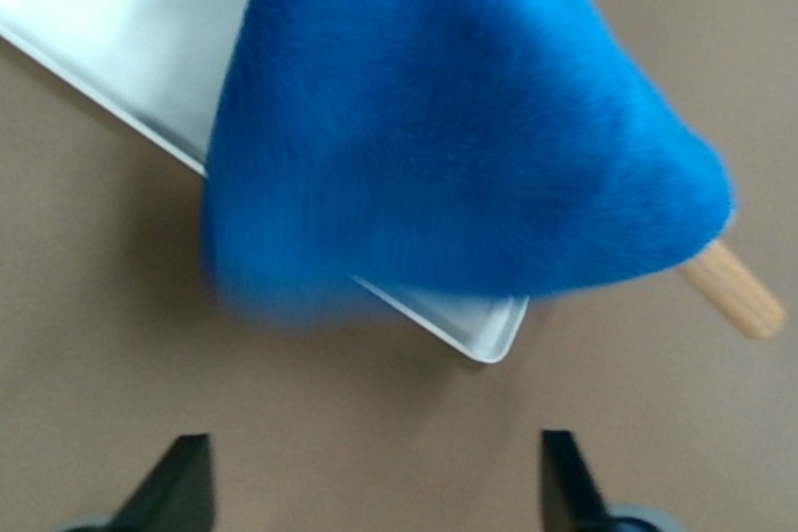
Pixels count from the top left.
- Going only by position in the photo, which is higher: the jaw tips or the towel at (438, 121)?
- In the photo, the towel at (438, 121) appears higher than the jaw tips.
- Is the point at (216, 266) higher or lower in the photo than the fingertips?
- In the photo, the point at (216, 266) appears higher than the fingertips.
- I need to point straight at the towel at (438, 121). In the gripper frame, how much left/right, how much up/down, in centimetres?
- The gripper should go 1.4 cm right and 8.0 cm up.
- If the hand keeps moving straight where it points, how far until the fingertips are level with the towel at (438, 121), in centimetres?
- Estimated 1.3 cm.
